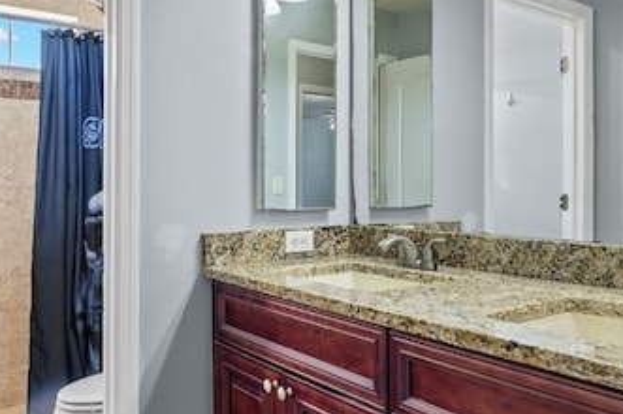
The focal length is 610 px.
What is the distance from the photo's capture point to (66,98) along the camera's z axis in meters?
2.70

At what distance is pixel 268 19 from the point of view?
2.05 m

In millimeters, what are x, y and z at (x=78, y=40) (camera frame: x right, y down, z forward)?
(-1029, -739, 2695)

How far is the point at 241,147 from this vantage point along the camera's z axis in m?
2.04

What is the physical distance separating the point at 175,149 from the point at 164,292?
1.46 ft

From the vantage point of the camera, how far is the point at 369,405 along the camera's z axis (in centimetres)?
135

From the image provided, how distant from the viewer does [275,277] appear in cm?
175

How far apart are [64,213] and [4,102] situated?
0.90 metres

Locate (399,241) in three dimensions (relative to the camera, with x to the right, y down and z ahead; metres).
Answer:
(0.29, 0.11, 1.99)

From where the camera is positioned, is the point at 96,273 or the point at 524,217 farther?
the point at 96,273

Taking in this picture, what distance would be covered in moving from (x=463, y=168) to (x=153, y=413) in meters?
1.25

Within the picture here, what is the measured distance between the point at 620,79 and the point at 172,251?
4.50 feet

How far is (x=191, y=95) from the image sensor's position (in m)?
1.93

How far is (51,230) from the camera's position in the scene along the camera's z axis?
8.72ft

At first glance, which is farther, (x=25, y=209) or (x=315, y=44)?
(x=25, y=209)

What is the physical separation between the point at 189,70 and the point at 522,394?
1.38m

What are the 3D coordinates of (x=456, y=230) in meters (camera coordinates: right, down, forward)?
(0.48, 0.08, 2.01)

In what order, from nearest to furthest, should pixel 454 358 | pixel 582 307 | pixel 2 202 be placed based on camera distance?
pixel 454 358
pixel 582 307
pixel 2 202

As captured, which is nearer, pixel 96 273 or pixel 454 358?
pixel 454 358

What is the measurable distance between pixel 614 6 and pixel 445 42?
0.62m

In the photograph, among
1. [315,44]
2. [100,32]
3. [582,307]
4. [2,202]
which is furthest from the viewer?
[2,202]

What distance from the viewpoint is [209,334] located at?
1.99m

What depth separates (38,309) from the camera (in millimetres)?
2628
